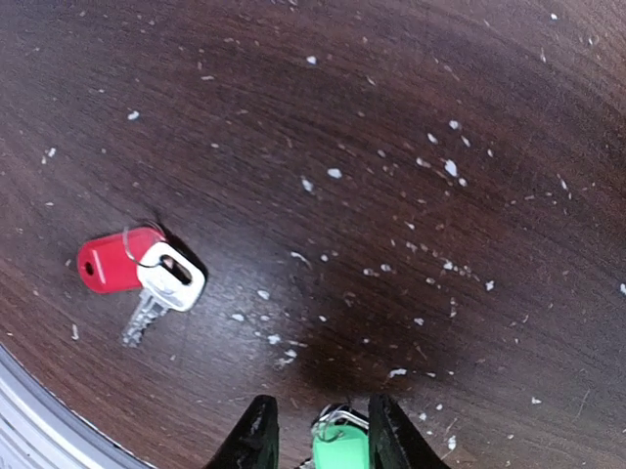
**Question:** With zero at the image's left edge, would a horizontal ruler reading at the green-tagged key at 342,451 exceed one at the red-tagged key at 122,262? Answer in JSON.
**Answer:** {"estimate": "yes"}

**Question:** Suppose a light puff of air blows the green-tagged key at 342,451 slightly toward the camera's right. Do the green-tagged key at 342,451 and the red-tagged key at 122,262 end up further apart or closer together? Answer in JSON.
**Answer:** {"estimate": "further apart"}

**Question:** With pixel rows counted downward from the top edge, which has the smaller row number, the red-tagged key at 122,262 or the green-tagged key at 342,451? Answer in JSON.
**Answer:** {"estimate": "the red-tagged key"}

